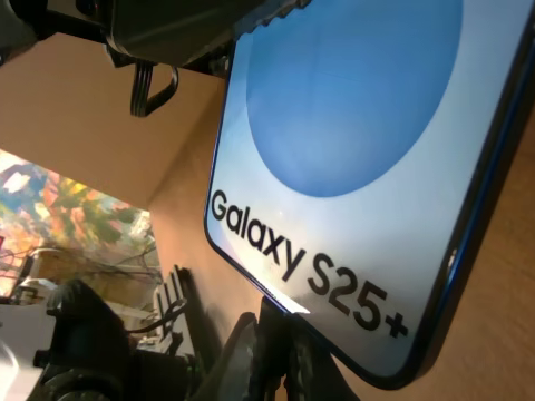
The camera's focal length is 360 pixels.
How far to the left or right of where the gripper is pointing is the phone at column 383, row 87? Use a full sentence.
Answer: Compared with the fingertips, the phone at column 383, row 87 sits off to the side by 1.8 centimetres right.
